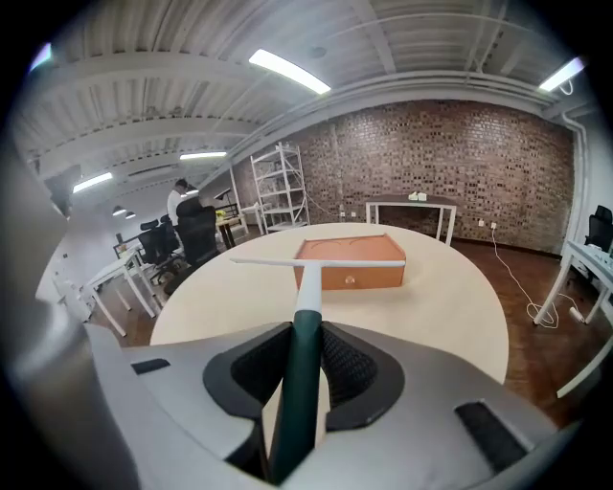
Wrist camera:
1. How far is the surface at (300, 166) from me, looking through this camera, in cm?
300 cm
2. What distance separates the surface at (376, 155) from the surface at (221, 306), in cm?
286 cm
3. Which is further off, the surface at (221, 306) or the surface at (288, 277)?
the surface at (288, 277)
